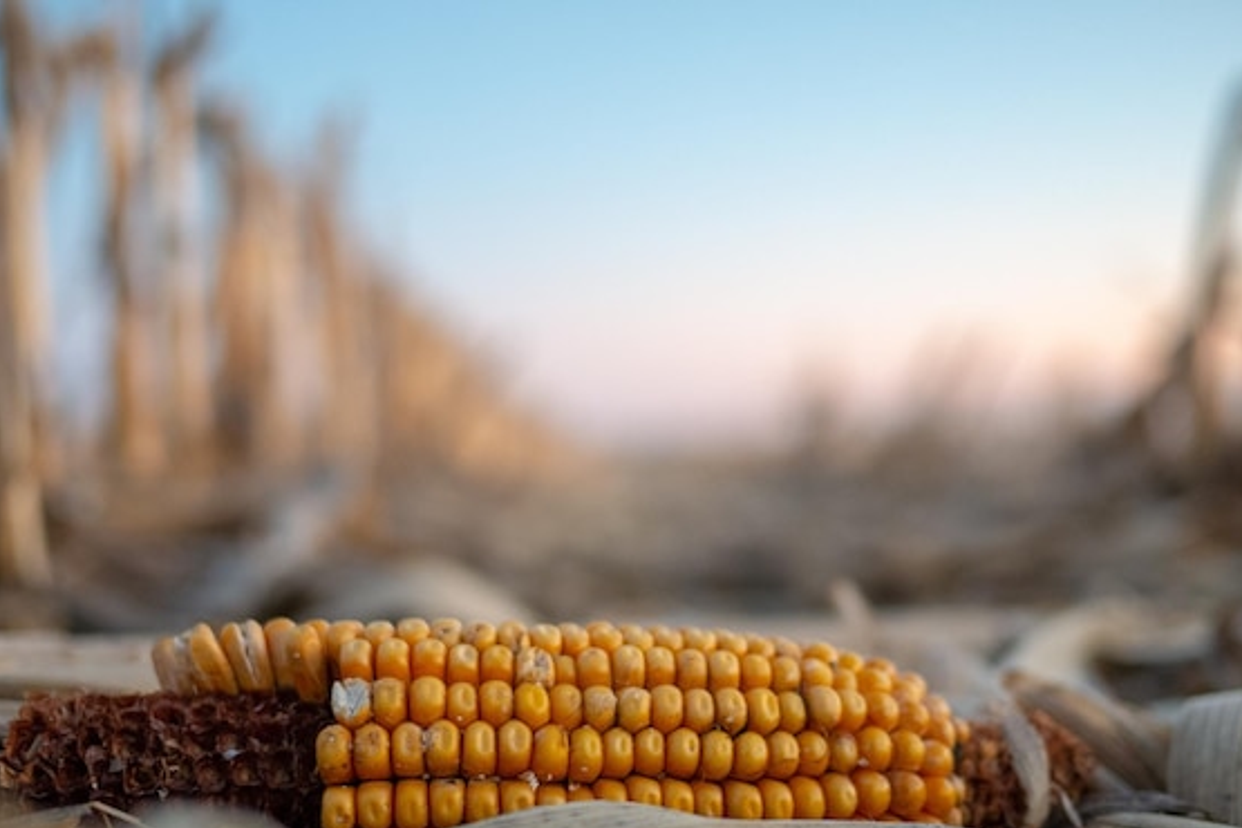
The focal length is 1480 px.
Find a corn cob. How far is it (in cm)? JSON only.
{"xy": [540, 726], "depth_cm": 25.5}
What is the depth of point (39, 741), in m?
0.24
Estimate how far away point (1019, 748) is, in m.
0.28
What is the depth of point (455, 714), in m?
0.25
